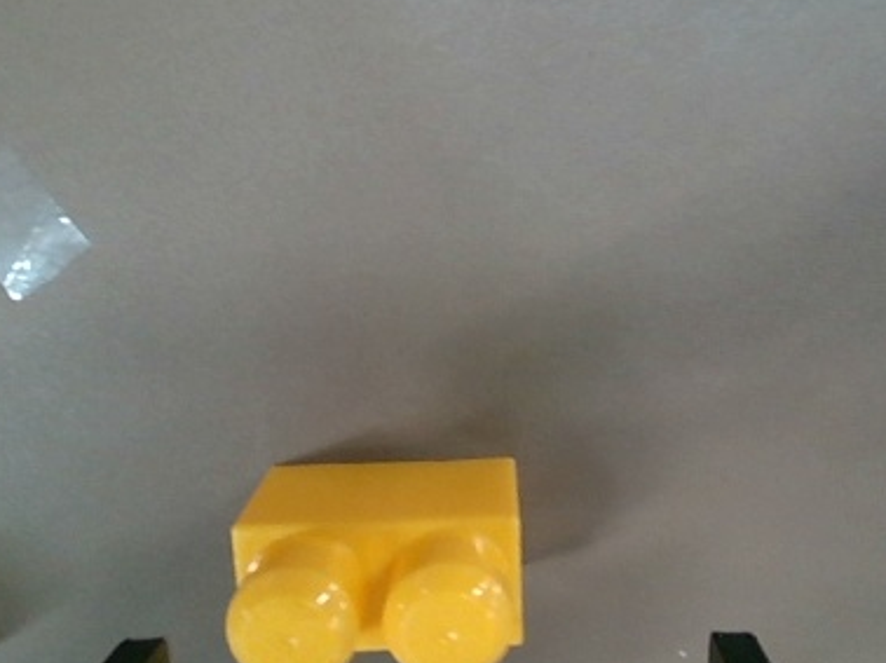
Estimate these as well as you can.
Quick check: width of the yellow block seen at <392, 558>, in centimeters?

Probably around 5.9 centimeters.

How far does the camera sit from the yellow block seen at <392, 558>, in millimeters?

It's 198 millimeters away.

